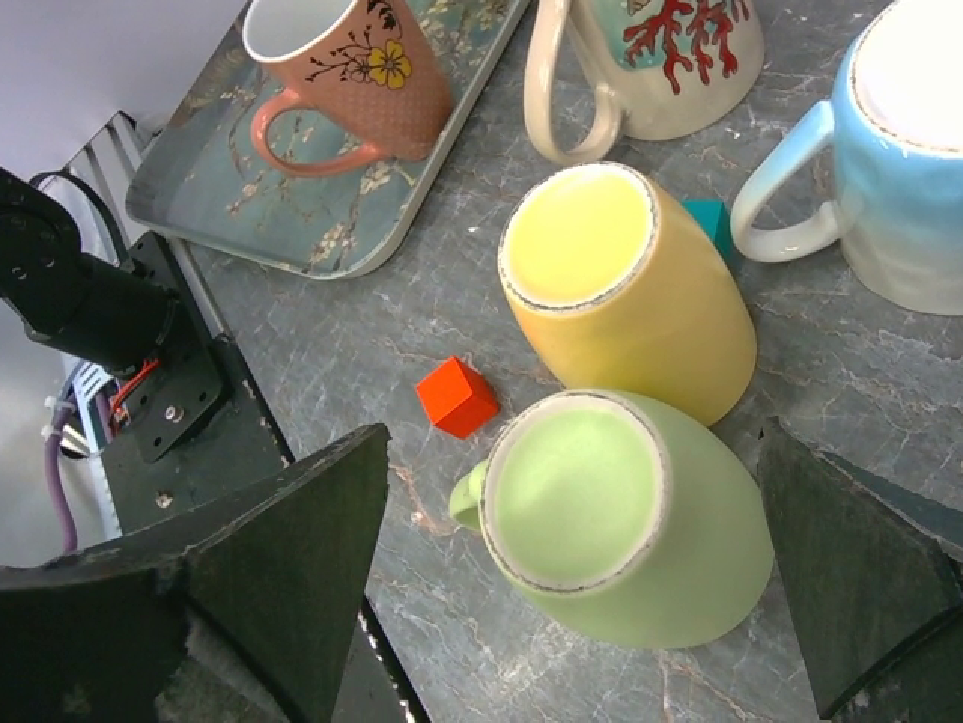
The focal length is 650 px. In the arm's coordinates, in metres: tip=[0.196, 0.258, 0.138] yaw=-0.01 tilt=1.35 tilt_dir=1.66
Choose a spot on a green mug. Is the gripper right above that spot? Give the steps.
Green mug: at (611, 503)
Spot straight below the gripper: (614, 468)
Error right in the image ≈ -0.001 m
Error up in the image ≈ -0.009 m
Image right, in the arm's axes = (cos(yaw), sin(yaw)) = (cos(-0.01), sin(-0.01)) = (1.000, -0.010)
Image up, in the arm's axes = (-sin(yaw), cos(yaw)) = (0.010, 1.000)
Move = error right × image right + error up × image up = -0.001 × (1.000, -0.010) + (-0.009) × (0.010, 1.000) = (-0.001, -0.009) m
New position = tip + move = (0.196, 0.258) + (-0.001, -0.009) = (0.195, 0.249) m
Length of the move = √((-0.001)² + (-0.009)²) = 0.009 m
Lined up (within 0.02 m)? 0.009 < 0.02, so yes
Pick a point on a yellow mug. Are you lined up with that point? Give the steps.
Yellow mug: at (620, 286)
Spot straight below the gripper: (614, 468)
Error right in the image ≈ 0.003 m
Error up in the image ≈ 0.055 m
Image right, in the arm's axes = (cos(yaw), sin(yaw)) = (cos(-0.01), sin(-0.01)) = (1.000, -0.010)
Image up, in the arm's axes = (-sin(yaw), cos(yaw)) = (0.010, 1.000)
Move = error right × image right + error up × image up = 0.003 × (1.000, -0.010) + 0.055 × (0.010, 1.000) = (0.004, 0.055) m
New position = tip + move = (0.196, 0.258) + (0.004, 0.055) = (0.200, 0.313) m
Length of the move = √(0.004² + 0.055²) = 0.055 m
Lined up (within 0.02 m)? 0.055 ≥ 0.02, so no
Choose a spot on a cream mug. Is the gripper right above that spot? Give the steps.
Cream mug: at (668, 53)
Spot straight below the gripper: (614, 468)
Error right in the image ≈ 0.014 m
Error up in the image ≈ 0.203 m
Image right, in the arm's axes = (cos(yaw), sin(yaw)) = (cos(-0.01), sin(-0.01)) = (1.000, -0.010)
Image up, in the arm's axes = (-sin(yaw), cos(yaw)) = (0.010, 1.000)
Move = error right × image right + error up × image up = 0.014 × (1.000, -0.010) + 0.203 × (0.010, 1.000) = (0.016, 0.203) m
New position = tip + move = (0.196, 0.258) + (0.016, 0.203) = (0.212, 0.461) m
Length of the move = √(0.016² + 0.203²) = 0.204 m
Lined up (within 0.02 m)? 0.204 ≥ 0.02, so no
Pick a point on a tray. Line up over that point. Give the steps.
Tray: at (318, 226)
Spot straight below the gripper: (614, 468)
Error right in the image ≈ -0.234 m
Error up in the image ≈ 0.211 m
Image right, in the arm's axes = (cos(yaw), sin(yaw)) = (cos(-0.01), sin(-0.01)) = (1.000, -0.010)
Image up, in the arm's axes = (-sin(yaw), cos(yaw)) = (0.010, 1.000)
Move = error right × image right + error up × image up = -0.234 × (1.000, -0.010) + 0.211 × (0.010, 1.000) = (-0.232, 0.213) m
New position = tip + move = (0.196, 0.258) + (-0.232, 0.213) = (-0.036, 0.471) m
Length of the move = √((-0.232)² + 0.213²) = 0.315 m
Lined up already (within 0.02 m)? 0.315 ≥ 0.02, so no
